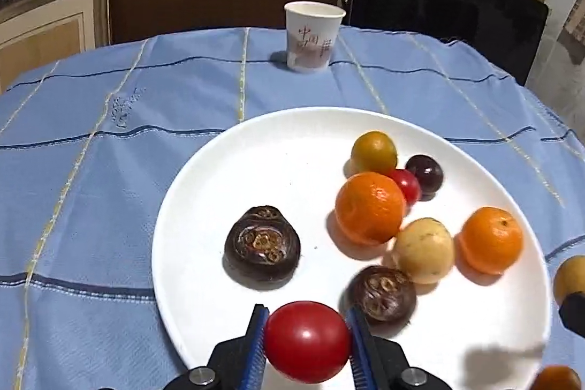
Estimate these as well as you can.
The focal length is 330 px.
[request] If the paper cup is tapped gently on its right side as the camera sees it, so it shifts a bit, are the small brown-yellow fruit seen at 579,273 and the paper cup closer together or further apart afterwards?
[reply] Further apart
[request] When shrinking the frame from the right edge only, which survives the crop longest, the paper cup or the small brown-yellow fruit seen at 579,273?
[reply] The paper cup
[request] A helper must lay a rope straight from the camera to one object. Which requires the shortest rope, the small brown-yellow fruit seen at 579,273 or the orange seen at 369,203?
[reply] The small brown-yellow fruit
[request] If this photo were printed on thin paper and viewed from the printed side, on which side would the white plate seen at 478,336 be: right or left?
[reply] Right
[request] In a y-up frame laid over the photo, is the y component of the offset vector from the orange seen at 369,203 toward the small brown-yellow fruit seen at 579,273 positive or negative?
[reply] Negative
